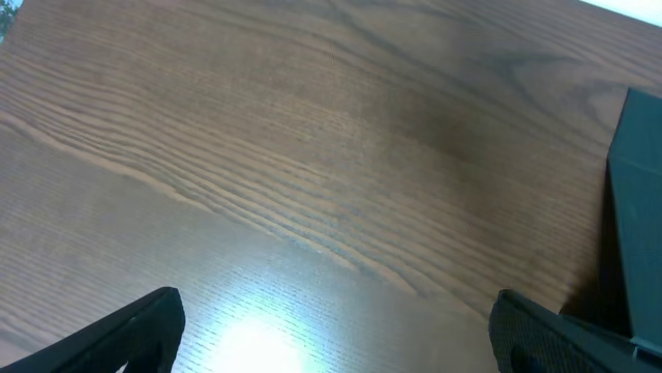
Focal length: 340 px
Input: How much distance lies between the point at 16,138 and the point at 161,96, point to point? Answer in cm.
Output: 16.3 centimetres
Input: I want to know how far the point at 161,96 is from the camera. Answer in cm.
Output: 35.9 centimetres
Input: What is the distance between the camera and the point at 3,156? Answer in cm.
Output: 35.5 centimetres
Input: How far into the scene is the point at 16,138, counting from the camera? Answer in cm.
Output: 35.8 centimetres
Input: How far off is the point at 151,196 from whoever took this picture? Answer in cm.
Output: 34.6 centimetres
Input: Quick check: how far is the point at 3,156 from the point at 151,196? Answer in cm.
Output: 17.0 centimetres
